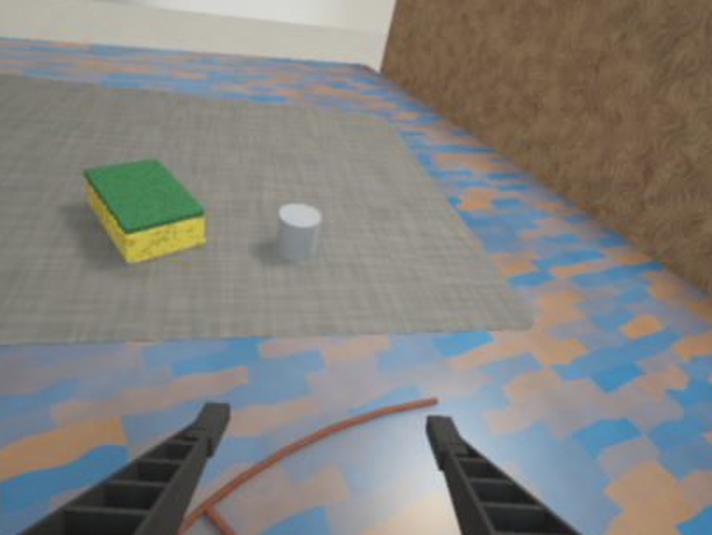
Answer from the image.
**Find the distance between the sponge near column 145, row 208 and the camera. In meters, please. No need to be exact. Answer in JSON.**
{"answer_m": 0.30}

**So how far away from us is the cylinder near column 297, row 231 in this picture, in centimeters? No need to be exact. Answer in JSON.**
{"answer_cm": 32}

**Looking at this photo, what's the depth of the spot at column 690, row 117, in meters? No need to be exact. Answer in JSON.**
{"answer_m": 0.45}

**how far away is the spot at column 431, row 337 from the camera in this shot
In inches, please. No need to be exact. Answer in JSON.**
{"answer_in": 12}

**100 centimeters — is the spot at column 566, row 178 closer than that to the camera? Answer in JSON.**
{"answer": true}

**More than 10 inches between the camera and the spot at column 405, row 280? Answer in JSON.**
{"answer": true}

